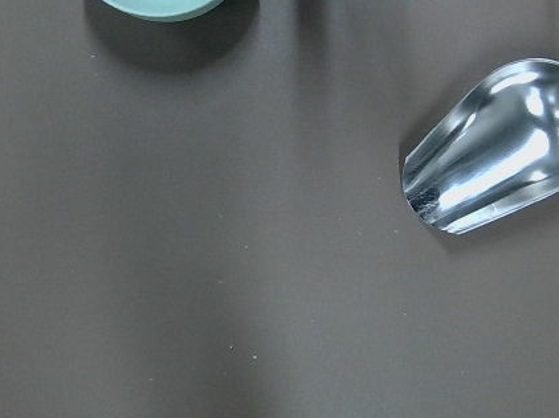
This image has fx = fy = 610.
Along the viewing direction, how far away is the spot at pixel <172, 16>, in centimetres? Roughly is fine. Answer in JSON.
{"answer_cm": 43}
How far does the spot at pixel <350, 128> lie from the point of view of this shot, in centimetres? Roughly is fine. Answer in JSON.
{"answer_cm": 47}
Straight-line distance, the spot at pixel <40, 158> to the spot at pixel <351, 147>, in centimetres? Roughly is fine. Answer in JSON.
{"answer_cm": 24}
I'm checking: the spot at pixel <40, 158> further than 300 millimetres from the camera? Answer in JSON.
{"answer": true}
